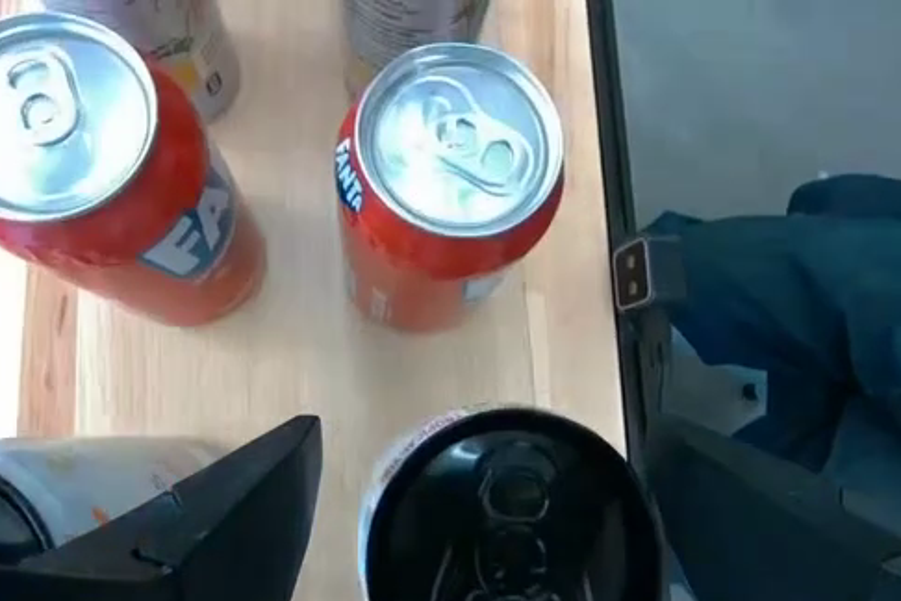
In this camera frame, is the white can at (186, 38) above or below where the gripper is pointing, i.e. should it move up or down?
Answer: Up
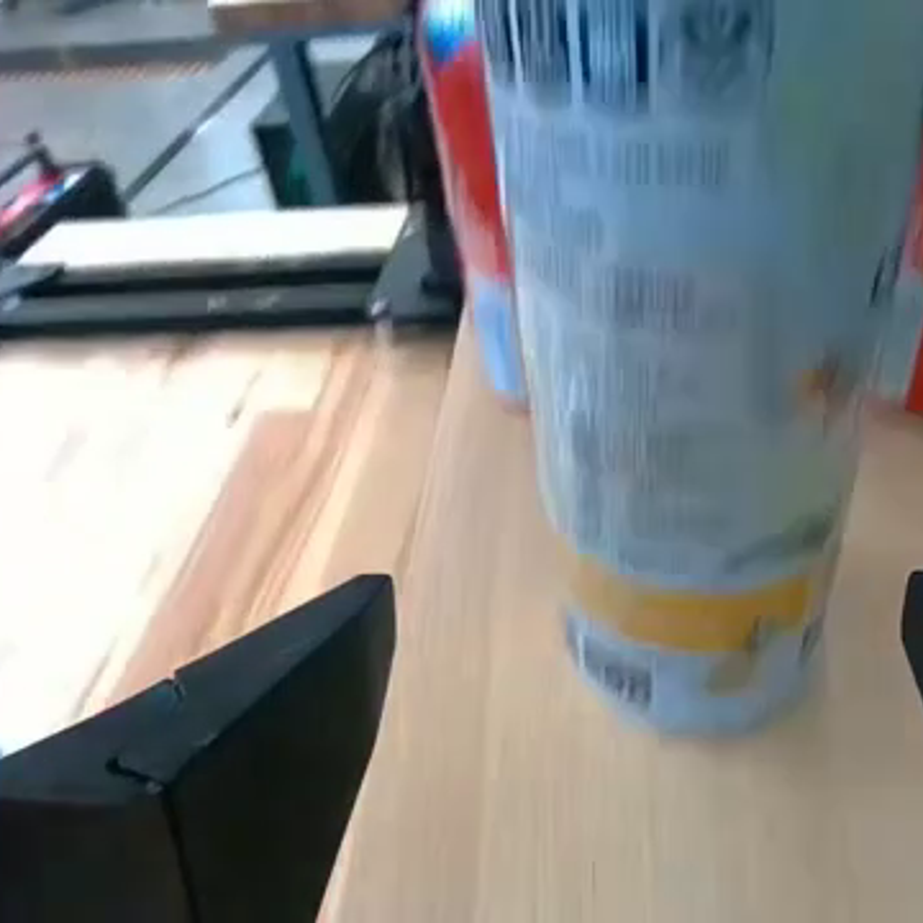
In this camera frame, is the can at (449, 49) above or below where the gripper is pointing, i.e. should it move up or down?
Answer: Up
